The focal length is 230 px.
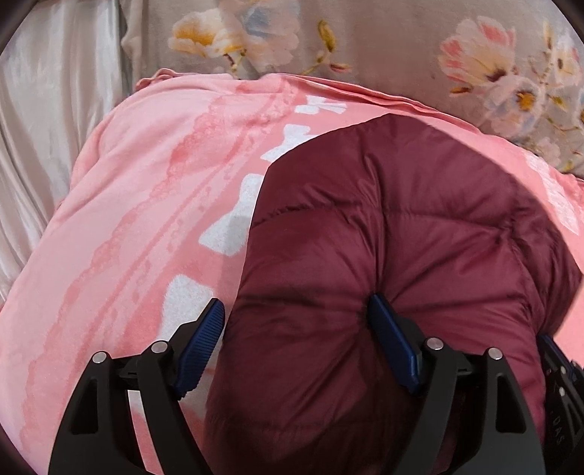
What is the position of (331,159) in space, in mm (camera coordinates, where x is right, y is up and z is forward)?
(22, 43, 123)

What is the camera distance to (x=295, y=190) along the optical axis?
12.2 cm

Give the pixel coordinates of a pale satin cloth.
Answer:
(42, 116)

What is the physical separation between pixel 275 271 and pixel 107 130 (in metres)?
0.449

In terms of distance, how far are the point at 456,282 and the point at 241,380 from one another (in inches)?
4.23

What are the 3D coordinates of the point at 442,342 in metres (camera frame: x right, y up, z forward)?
(0.054, -0.038, 0.064)

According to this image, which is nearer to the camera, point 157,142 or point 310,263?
point 310,263

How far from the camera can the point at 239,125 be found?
31.8 centimetres

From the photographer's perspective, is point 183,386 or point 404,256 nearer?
point 183,386

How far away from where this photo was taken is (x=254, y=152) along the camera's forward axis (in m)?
0.307

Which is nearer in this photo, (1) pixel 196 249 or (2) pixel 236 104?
(1) pixel 196 249

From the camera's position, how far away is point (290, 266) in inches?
3.98

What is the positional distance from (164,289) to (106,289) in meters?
0.071

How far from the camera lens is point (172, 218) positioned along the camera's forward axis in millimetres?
228

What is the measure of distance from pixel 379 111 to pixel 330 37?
17.9cm

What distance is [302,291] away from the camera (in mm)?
97

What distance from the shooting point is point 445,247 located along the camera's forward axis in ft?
0.327

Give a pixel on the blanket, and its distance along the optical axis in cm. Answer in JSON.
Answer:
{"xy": [144, 218], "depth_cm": 23.0}

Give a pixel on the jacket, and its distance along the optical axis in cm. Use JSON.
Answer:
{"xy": [389, 237], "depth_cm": 10.8}

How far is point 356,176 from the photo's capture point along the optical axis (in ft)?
0.375
